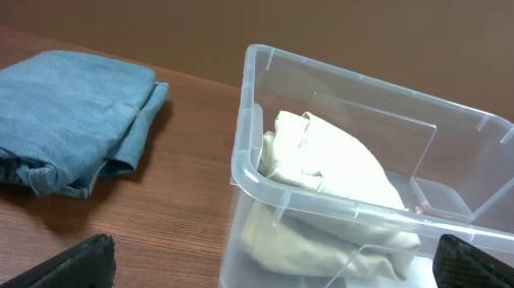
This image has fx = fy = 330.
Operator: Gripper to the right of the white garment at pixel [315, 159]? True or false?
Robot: false
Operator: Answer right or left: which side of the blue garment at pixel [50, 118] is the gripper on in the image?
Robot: right
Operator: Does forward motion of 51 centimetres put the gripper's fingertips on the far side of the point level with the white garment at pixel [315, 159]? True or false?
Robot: true
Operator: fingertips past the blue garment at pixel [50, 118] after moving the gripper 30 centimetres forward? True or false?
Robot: true
